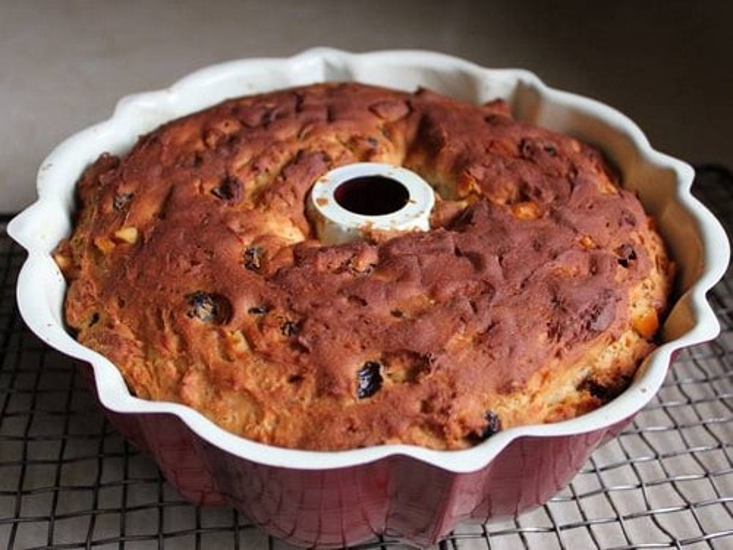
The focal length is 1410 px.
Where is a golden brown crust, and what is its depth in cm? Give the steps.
Location: (364, 308)
Opposite edges: (60, 255), (667, 291)
Size in the image = sqrt((667 - 60)^2 + (291 - 255)^2) = 608 px
Physical size ≈ 21.3 cm
Depth = focal length * physical size / size in the image = 1410 * 21.3 / 608 = 49.4 cm
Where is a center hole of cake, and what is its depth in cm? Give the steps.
Location: (371, 195)
Opposite edges: (333, 195), (409, 195)
Size in the image = 409 - 333 = 76 px
Physical size ≈ 2.9 cm
Depth = focal length * physical size / size in the image = 1410 * 2.9 / 76 = 53.8 cm
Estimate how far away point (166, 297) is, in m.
0.49
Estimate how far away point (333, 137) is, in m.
0.56
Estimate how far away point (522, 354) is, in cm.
47.1
